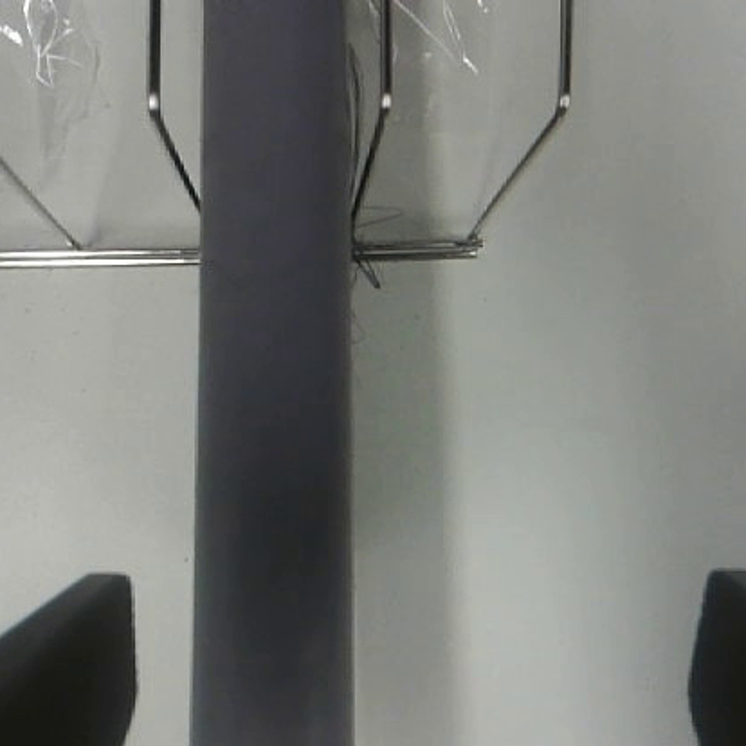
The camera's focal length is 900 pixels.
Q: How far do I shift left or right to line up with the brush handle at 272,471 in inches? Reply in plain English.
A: Around 0.9 inches to the left.
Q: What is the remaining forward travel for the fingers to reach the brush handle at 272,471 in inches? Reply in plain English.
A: 1.5 inches more.
